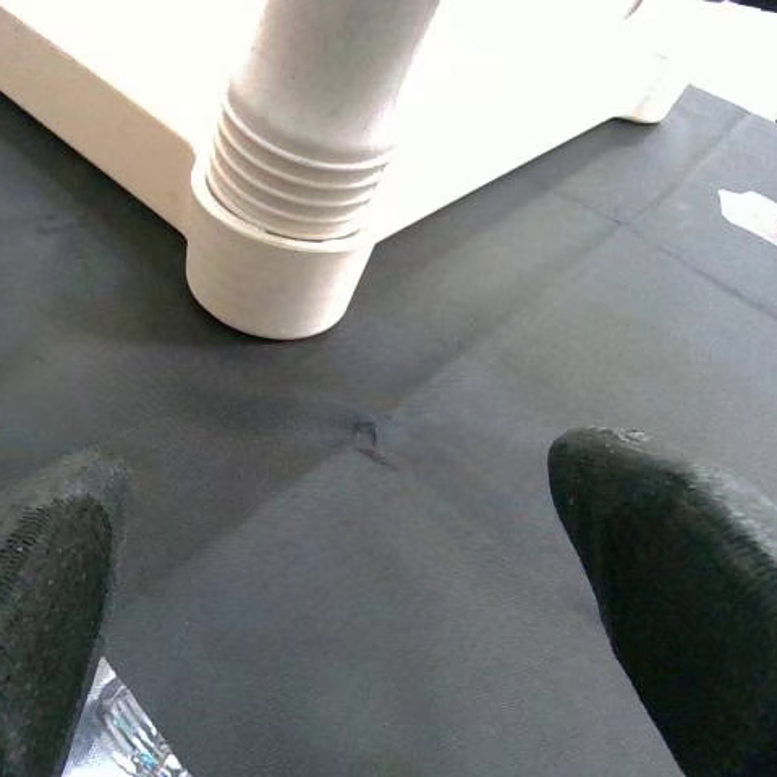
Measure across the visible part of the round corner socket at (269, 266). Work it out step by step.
Actual size: about 5.6 cm
Endpoints: (185, 229), (348, 301)
Size in the image = sqrt((348 - 185)^2 + (301 - 229)^2) = 178 px
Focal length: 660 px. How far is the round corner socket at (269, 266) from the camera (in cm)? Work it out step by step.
Distance from the camera = focal length * actual size / size in the image = 660 * 5.6 / 178 = 20.8 cm
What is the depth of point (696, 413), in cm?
25.6
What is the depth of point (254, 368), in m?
0.21
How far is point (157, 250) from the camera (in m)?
0.23
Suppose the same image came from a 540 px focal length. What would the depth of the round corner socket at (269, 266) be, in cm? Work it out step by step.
Distance from the camera = focal length * actual size / size in the image = 540 * 5.6 / 178 = 17.0 cm
